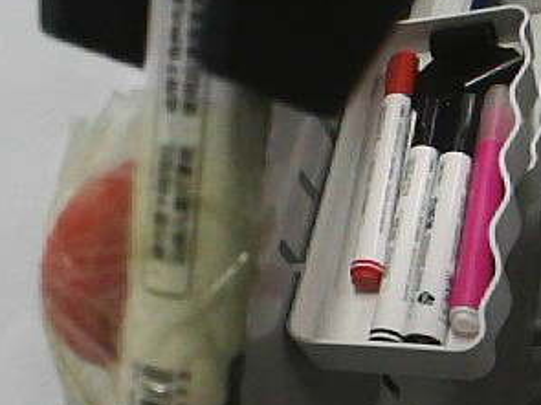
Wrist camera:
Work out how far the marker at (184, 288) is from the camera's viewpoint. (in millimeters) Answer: ~100 millimetres
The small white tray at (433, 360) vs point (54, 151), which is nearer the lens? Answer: Point (54, 151)
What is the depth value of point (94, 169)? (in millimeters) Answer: ~123 millimetres
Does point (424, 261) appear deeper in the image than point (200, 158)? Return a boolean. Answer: True
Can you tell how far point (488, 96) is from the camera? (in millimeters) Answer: ~460 millimetres
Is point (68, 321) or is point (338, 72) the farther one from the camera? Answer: Point (68, 321)
